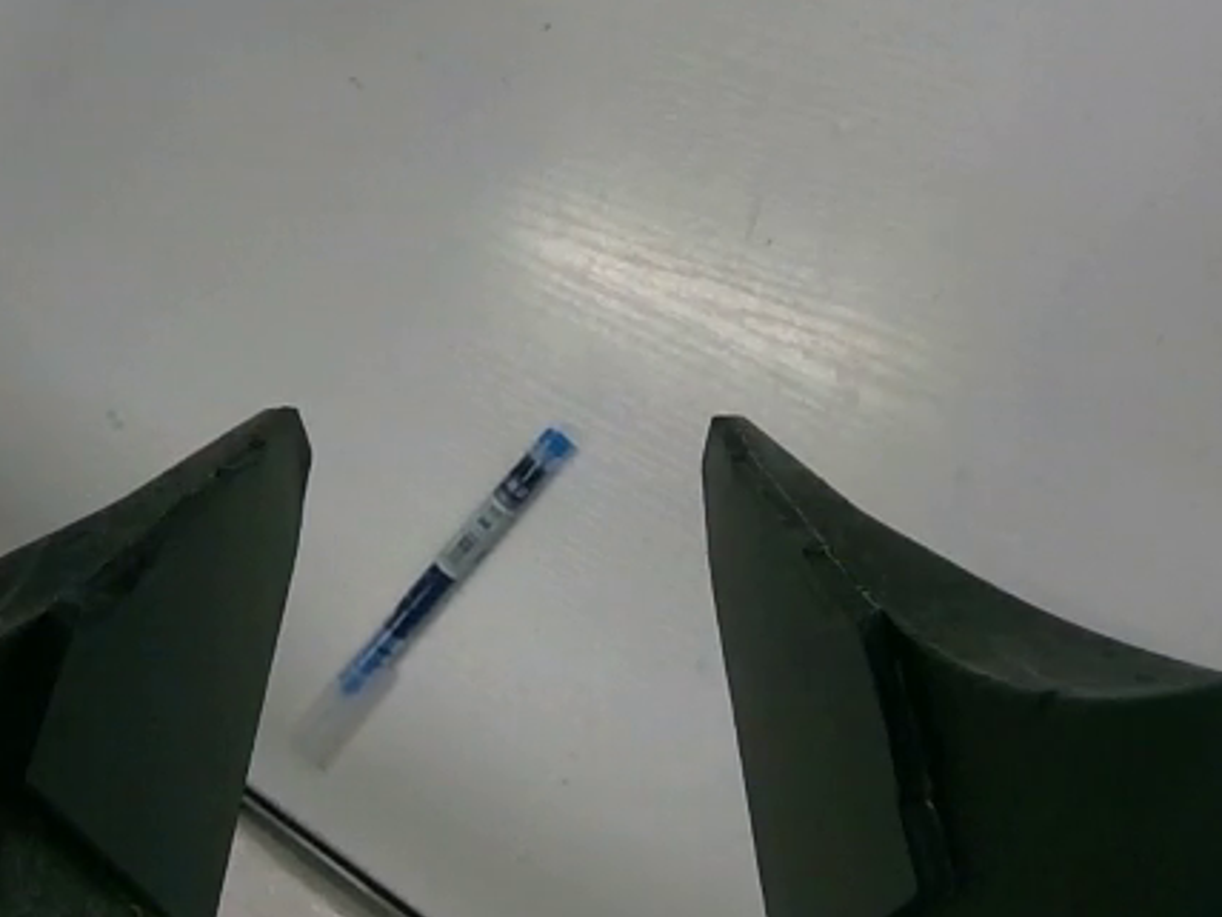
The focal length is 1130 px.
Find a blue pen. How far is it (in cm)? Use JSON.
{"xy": [361, 684], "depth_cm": 37.0}
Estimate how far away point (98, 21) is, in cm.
47.1
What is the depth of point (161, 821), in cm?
9.7
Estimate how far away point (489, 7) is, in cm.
39.6
